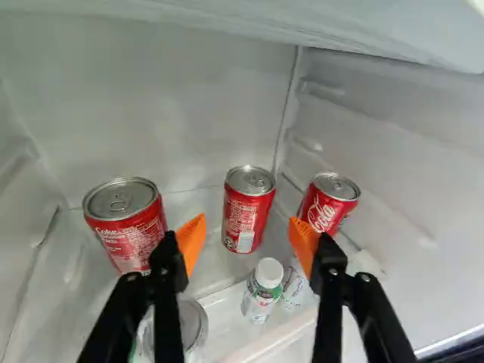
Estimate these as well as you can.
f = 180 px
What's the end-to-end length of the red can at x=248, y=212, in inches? around 4.3 in
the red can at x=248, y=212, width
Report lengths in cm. roughly 5.1 cm
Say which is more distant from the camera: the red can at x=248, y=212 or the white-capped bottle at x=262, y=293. The more distant is the white-capped bottle.
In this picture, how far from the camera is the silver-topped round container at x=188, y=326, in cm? Approximately 18.2 cm.
